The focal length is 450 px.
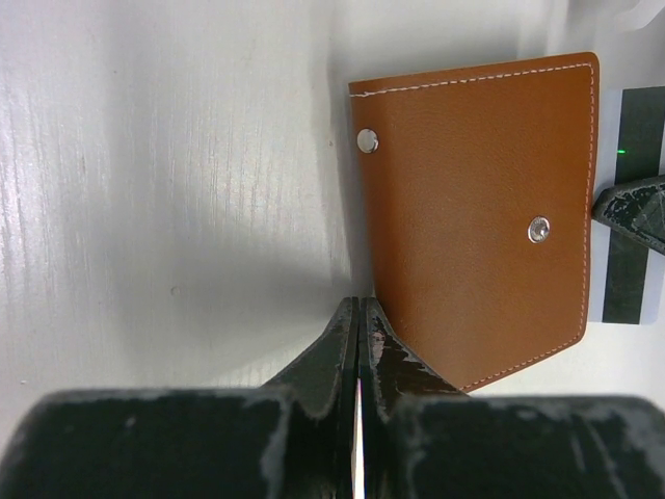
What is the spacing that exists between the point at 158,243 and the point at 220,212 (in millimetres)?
18

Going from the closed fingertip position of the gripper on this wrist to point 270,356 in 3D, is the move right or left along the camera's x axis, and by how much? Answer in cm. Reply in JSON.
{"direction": "left", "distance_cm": 2.9}

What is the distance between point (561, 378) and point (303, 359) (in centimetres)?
18.9

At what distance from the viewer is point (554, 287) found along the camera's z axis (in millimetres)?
155

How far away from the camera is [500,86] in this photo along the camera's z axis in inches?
5.09

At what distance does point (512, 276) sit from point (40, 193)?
0.447 feet

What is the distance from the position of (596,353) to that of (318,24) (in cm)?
22.3

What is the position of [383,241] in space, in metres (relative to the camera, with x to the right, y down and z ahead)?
(0.016, -0.002, 0.137)

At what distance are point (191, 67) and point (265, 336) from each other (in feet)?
0.256

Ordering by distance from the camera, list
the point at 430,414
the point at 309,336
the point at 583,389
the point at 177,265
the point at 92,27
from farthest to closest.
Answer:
the point at 583,389
the point at 309,336
the point at 177,265
the point at 92,27
the point at 430,414

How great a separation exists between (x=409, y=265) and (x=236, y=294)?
0.173 feet

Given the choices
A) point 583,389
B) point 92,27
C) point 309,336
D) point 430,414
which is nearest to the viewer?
point 430,414

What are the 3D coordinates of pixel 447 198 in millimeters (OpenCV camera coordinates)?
(35, -16, 134)

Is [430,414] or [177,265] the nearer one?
[430,414]

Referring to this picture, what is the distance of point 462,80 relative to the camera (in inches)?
4.95

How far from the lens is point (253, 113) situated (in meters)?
0.121

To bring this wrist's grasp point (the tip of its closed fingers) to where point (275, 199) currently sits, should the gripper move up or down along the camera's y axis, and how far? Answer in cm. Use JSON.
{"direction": "up", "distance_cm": 3.3}

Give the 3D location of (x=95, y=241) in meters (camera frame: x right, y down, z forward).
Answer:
(-0.057, -0.002, 0.113)

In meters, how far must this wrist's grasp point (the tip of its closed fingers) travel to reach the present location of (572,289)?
0.079

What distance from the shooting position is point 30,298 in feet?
0.361

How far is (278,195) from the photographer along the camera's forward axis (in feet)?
0.428

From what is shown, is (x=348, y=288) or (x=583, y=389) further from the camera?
(x=583, y=389)

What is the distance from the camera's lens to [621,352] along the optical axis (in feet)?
0.818

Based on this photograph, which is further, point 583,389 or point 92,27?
point 583,389

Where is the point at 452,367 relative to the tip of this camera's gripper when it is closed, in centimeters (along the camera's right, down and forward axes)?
(3.2, 2.1, 0.2)

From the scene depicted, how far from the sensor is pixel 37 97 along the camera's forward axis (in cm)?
10.0

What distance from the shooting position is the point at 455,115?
0.418 ft
